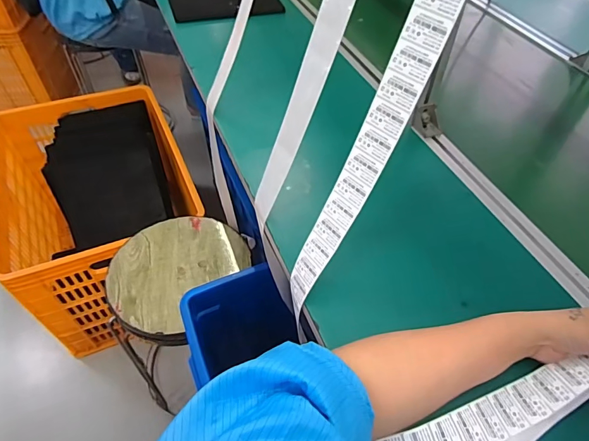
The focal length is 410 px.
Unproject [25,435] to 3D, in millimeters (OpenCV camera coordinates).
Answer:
(-767, 621, 1162)

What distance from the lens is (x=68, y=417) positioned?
124.9cm

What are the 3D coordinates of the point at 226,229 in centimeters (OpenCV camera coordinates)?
(-14.3, 2.2, 87.6)

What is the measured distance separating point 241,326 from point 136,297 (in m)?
0.204

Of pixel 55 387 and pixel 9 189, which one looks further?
pixel 55 387

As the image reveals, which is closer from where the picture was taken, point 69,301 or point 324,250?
point 324,250

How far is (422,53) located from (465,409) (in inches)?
12.74

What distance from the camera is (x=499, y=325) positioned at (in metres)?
0.385

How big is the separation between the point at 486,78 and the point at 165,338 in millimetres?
991

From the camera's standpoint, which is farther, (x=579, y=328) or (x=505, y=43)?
(x=505, y=43)

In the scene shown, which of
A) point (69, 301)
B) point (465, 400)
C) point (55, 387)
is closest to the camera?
point (465, 400)

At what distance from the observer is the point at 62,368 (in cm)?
127.0

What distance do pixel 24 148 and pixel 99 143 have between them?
0.319 m

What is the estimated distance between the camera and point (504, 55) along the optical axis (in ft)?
3.240

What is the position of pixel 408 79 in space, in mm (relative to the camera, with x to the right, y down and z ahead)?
(102, -124, 366)

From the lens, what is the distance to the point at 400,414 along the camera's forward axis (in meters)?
0.335

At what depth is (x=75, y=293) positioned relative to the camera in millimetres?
982

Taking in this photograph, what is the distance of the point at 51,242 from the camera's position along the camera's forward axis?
1.308 meters

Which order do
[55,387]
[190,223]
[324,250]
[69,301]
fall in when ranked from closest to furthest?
[324,250], [190,223], [69,301], [55,387]

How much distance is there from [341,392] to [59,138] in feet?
3.768

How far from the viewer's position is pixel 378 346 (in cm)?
36.0

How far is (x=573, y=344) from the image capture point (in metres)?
0.375

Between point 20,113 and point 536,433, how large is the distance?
4.753 feet
